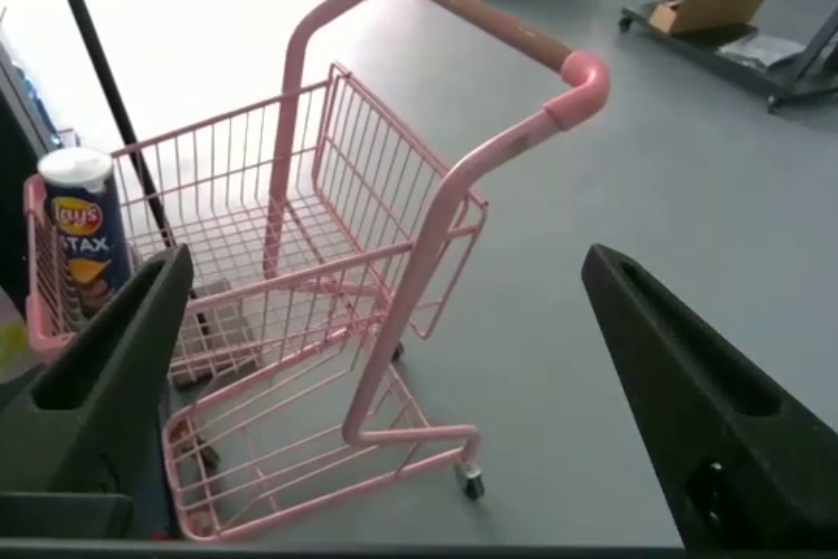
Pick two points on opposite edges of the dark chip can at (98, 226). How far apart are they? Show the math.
Physical size ~ 6.6 cm
Endpoints: (59, 237), (122, 220)
Apparent size = sqrt((122 - 59)**2 + (237 - 220)**2) = 65 px
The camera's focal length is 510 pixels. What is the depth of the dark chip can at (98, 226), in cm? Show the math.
Distance from the camera = focal length * physical size / apparent size = 510 * 6.6 / 65 = 51.8 cm
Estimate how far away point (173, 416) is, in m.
1.067
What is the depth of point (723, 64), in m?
2.358
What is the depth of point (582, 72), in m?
0.485
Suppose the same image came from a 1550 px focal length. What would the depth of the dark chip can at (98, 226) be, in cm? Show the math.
Distance from the camera = focal length * physical size / apparent size = 1550 * 6.6 / 65 = 157.4 cm
